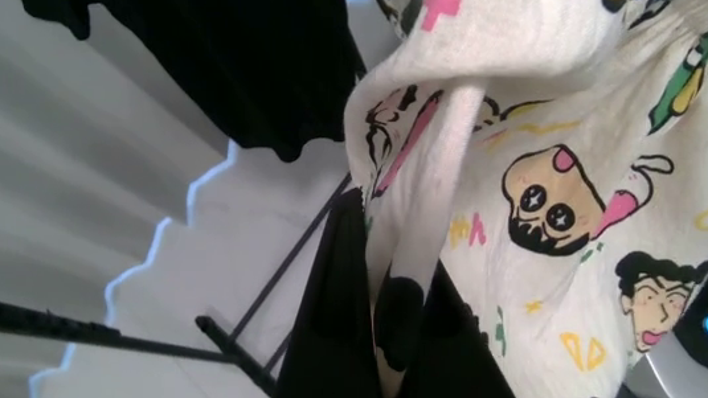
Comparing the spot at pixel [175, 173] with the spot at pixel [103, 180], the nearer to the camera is the spot at pixel [103, 180].
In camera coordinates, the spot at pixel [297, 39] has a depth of 0.691 m.
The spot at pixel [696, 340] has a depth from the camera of 0.319 m.
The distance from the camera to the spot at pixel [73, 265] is 1.222 m.
